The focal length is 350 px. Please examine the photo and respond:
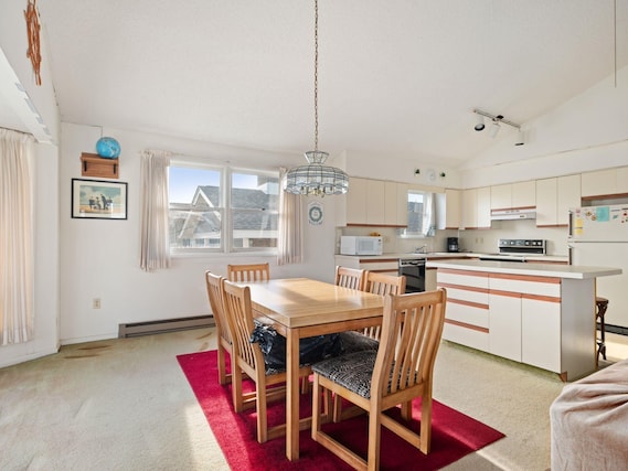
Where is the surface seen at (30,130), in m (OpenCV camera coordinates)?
(-2.45, -0.91, 3.06)

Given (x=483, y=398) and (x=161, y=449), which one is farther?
(x=483, y=398)

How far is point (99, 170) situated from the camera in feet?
12.7

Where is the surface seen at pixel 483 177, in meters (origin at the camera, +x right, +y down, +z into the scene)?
(2.96, -1.02, 6.09)

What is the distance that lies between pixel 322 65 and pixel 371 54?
497 millimetres

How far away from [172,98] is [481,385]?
12.9 feet

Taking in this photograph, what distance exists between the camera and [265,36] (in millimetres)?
3093

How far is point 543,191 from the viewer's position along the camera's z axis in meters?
5.18

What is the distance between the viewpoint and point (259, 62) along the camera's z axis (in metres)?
3.38

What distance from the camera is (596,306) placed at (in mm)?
3141

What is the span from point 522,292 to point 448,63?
2.52 metres

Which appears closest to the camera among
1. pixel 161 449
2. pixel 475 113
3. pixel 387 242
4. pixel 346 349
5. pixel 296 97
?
pixel 161 449

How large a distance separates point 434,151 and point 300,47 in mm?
3322

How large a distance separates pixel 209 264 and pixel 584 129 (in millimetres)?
5332

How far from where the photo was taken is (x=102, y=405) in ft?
7.99

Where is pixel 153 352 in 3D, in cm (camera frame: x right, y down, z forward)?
(-160, 117, 354)

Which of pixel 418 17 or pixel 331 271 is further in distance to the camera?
pixel 331 271

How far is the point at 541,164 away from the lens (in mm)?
5242

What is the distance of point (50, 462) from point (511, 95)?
18.7ft

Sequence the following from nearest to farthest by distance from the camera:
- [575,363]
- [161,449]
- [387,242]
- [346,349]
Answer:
[161,449], [346,349], [575,363], [387,242]

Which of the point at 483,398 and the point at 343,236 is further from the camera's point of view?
the point at 343,236

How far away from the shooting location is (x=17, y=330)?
317cm

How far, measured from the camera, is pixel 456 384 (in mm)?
2764
